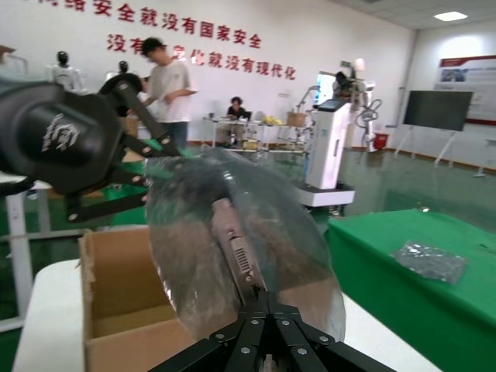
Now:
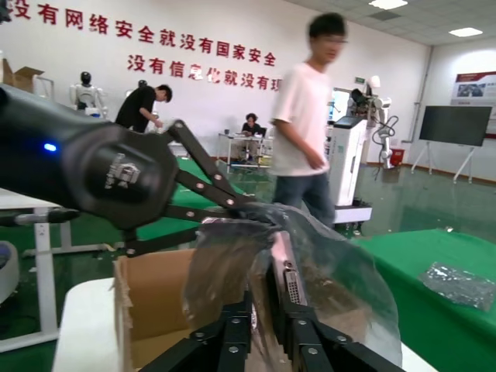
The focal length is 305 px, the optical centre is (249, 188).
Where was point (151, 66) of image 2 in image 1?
[132, 46]
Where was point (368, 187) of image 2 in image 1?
[352, 171]
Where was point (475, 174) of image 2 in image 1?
[455, 159]
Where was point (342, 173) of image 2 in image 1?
[326, 156]
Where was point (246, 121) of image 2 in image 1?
[231, 104]
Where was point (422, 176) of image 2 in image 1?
[405, 160]
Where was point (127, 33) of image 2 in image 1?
[106, 11]
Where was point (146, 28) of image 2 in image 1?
[125, 6]
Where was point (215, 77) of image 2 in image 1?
[199, 59]
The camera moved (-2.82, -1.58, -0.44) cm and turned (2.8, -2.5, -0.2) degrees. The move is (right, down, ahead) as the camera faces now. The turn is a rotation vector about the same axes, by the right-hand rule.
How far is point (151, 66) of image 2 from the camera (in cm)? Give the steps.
Same point in image 1: (132, 46)
Lens distortion: small
Without the rotation = (132, 46) rotated by (-2.8, 2.5, 0.2) degrees = (150, 65)
Shift in x = 150 - 151 = -1 px, too small to triangulate
Estimated depth ≈ 522.1 cm
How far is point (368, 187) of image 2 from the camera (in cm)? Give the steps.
Same point in image 1: (352, 171)
Lens distortion: small
Without the rotation = (352, 171) rotated by (-2.8, 2.5, 0.2) degrees = (367, 186)
Shift in x = 367 - 368 = -1 px, too small to triangulate
Estimated depth ≈ 520.6 cm
